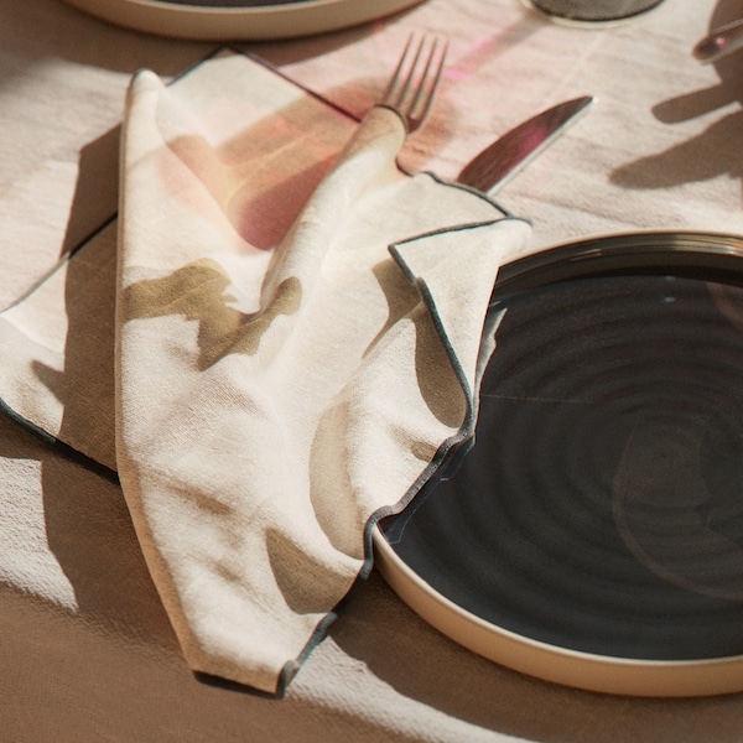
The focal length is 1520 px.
Measure how far the silver knife at (x=520, y=145) and the silver fork at (x=415, y=81) are from each other. In cm, please.
=> 9
